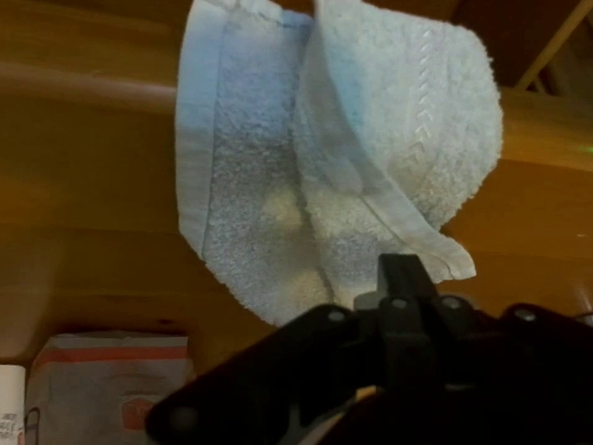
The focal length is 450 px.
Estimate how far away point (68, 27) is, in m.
0.151
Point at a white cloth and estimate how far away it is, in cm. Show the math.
Pixel: (395, 119)
Opposite edges: (177, 162), (495, 162)
Size in the image = 495 - 177 = 318 px
Actual size: about 12.9 cm
Distance from the camera = focal length * actual size / size in the image = 450 * 12.9 / 318 = 18.3 cm
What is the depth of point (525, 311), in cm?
12.1
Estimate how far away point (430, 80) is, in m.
0.176
